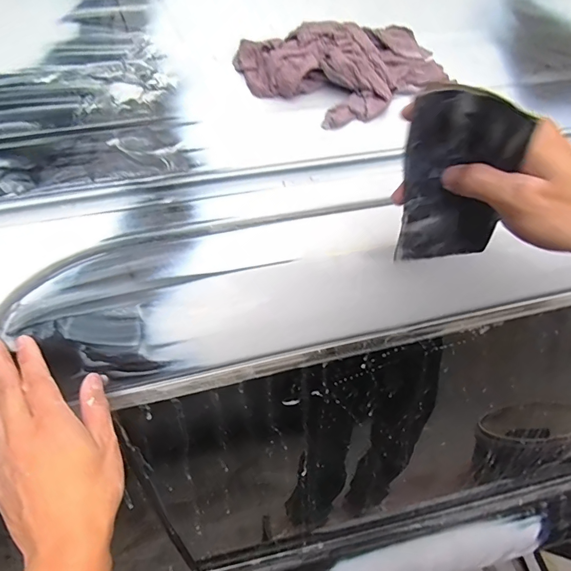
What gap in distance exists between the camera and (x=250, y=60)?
0.476 metres

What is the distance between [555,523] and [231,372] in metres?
0.803

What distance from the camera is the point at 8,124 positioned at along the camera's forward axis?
42.6cm

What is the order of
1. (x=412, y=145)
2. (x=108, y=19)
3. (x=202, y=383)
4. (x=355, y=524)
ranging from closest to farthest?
(x=412, y=145) < (x=202, y=383) < (x=108, y=19) < (x=355, y=524)

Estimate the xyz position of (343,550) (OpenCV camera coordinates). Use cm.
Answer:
(9.7, 44.0, 67.0)

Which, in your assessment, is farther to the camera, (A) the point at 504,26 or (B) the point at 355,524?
(B) the point at 355,524

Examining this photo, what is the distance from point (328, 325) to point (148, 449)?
0.225 meters

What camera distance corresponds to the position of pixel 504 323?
17.19 inches

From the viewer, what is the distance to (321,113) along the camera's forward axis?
452mm

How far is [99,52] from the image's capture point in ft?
1.611

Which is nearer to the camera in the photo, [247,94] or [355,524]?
[247,94]

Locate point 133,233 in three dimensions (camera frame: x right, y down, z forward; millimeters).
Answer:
(-138, -46, 364)

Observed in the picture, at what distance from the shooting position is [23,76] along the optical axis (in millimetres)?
461

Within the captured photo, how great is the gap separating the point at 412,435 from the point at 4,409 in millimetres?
427

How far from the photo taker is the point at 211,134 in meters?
0.427

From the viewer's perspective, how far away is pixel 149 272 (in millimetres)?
346

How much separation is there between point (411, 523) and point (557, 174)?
25.89 inches

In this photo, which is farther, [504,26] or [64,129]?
[504,26]

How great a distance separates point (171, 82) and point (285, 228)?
242 mm

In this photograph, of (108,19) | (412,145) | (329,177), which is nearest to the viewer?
(412,145)

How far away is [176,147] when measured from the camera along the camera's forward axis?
16.29 inches

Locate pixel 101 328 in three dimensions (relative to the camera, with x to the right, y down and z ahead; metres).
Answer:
(-0.156, 0.036, 0.341)

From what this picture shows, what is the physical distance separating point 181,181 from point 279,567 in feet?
2.030
